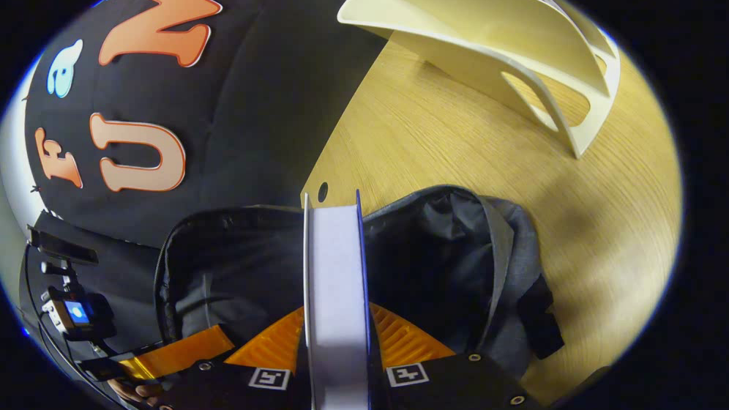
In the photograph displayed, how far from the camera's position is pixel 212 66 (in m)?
0.319

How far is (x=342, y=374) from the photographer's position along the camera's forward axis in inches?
3.62

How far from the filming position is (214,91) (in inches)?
14.41

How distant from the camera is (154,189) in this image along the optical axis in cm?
46.6

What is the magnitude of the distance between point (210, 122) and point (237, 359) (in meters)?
0.547

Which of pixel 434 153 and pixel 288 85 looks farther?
pixel 288 85

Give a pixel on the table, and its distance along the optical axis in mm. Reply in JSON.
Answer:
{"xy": [444, 145], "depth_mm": 268}

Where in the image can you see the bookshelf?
[481, 19]

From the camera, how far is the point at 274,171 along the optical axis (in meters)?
0.614

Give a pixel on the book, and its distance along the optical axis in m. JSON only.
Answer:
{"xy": [337, 291], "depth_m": 0.122}

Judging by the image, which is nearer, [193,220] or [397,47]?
[193,220]

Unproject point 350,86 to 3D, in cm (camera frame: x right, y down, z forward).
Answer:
(-2.2, -32.4, 49.8)

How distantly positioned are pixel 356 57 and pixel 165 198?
67.7 cm

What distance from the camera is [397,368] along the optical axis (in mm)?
64

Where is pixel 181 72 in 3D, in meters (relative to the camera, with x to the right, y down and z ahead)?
(-0.356, -0.317, 0.292)

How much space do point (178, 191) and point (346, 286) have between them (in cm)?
65.1

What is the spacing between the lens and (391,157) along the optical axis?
35.7 centimetres

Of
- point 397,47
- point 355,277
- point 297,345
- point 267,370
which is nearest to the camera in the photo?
point 267,370

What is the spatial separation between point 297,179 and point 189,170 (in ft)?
1.048

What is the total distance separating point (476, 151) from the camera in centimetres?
22.9
